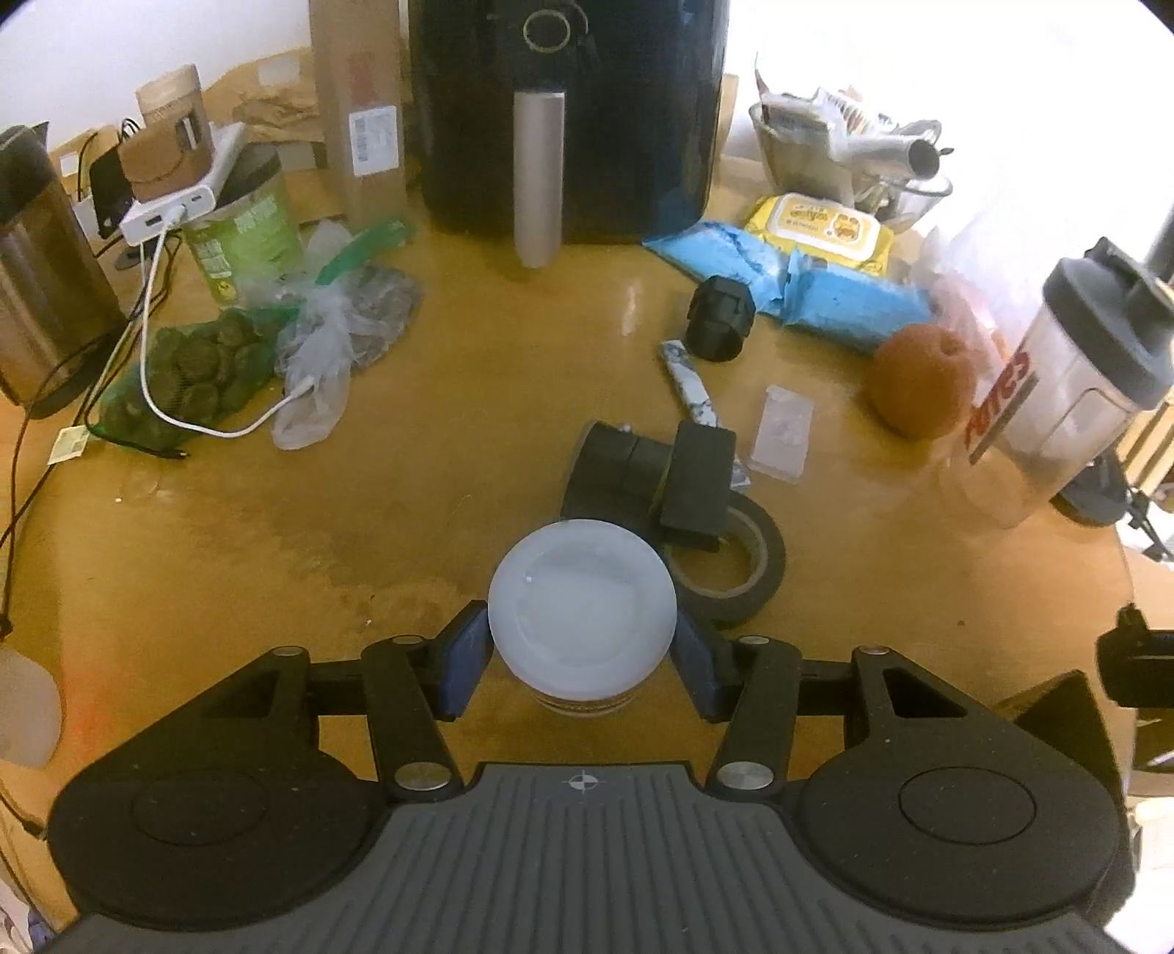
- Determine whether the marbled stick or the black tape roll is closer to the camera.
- The black tape roll.
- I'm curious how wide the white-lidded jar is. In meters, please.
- ~0.053 m.
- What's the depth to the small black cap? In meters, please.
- ~0.328 m.
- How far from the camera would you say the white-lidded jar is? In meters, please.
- ~0.153 m.
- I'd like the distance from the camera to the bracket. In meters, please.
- ~0.240 m.
